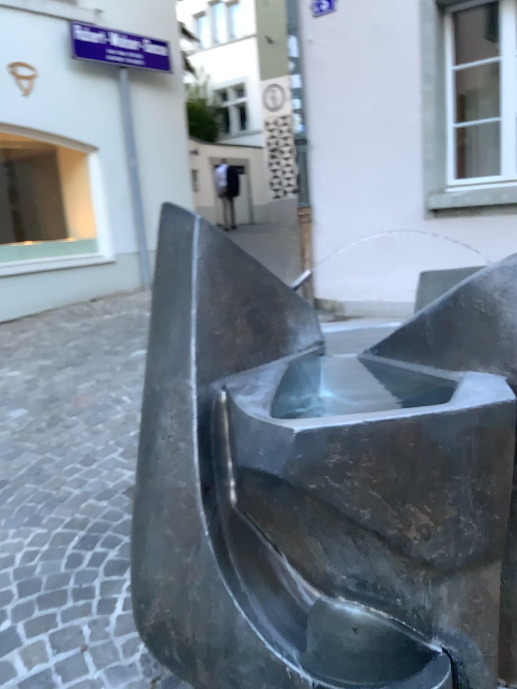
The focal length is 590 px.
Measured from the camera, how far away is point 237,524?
4.48 feet

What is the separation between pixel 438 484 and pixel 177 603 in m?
0.64

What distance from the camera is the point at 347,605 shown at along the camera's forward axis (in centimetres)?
135

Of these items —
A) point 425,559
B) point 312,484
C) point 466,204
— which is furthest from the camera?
point 466,204

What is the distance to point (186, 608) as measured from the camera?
4.19ft

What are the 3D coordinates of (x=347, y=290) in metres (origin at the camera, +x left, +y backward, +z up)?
(-0.74, -4.84, 0.38)

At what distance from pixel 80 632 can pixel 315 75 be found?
4351 millimetres

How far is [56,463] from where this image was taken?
2.76 metres

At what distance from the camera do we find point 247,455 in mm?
1068

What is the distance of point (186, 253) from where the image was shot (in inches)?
53.3

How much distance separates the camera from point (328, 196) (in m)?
4.84

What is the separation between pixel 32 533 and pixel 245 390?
4.58 feet

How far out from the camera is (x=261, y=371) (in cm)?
141

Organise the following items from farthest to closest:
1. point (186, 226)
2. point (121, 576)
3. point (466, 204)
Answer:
point (466, 204), point (121, 576), point (186, 226)

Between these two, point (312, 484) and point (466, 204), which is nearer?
point (312, 484)

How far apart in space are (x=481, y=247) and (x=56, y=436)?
3.11 m

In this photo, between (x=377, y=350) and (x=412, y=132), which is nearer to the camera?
(x=377, y=350)

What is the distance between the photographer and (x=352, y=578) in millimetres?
1298

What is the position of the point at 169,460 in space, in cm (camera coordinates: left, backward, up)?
(19, -129, -27)

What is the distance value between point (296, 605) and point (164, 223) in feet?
3.09

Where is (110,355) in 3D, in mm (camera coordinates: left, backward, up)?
(1061, -4230, -133)

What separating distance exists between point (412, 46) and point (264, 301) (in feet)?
11.8

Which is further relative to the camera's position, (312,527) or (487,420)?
(312,527)
